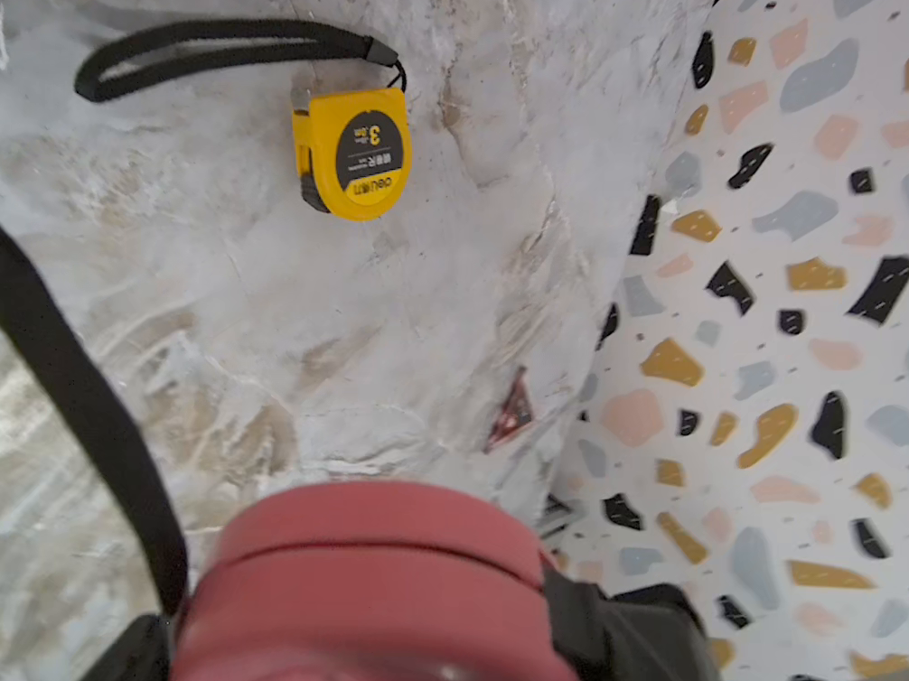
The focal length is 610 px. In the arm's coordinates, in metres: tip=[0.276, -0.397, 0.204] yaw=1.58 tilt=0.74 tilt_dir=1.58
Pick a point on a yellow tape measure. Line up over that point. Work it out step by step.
Yellow tape measure: pixel (353, 130)
Where the gripper would land: (377, 641)
Gap right in the image ≈ 0.130 m (measured in the arm's xy plane; from this camera angle, the point appears left of the landing spot)
Gap up in the image ≈ 0.029 m
Image right, in the arm's axes = (cos(yaw), sin(yaw)) = (cos(1.58), sin(1.58)) = (-0.009, 1.000)
Image up, in the arm's axes = (-sin(yaw), cos(yaw)) = (-1.000, -0.009)
Move = gap right × image right + gap up × image up = 0.130 × (-0.009, 1.000) + 0.029 × (-1.000, -0.009) = (-0.030, 0.130) m
Target = tip + move = (0.276, -0.397) + (-0.030, 0.130) = (0.246, -0.267) m
Distance to move = √((-0.030)² + 0.130²) = 0.133 m
Lined up already (within 0.02 m)? 0.133 ≥ 0.02, so no
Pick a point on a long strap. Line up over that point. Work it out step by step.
Long strap: pixel (293, 40)
Where the gripper would land: (377, 641)
Gap right in the image ≈ 0.117 m (measured in the arm's xy plane; from this camera angle, the point appears left of the landing spot)
Gap up in the image ≈ 0.063 m
Image right, in the arm's axes = (cos(yaw), sin(yaw)) = (cos(1.58), sin(1.58)) = (-0.009, 1.000)
Image up, in the arm's axes = (-sin(yaw), cos(yaw)) = (-1.000, -0.009)
Move = gap right × image right + gap up × image up = 0.117 × (-0.009, 1.000) + 0.063 × (-1.000, -0.009) = (-0.064, 0.116) m
Target = tip + move = (0.276, -0.397) + (-0.064, 0.116) = (0.212, -0.281) m
Distance to move = √((-0.064)² + 0.116²) = 0.132 m
Lined up already (within 0.02 m)? 0.132 ≥ 0.02, so no
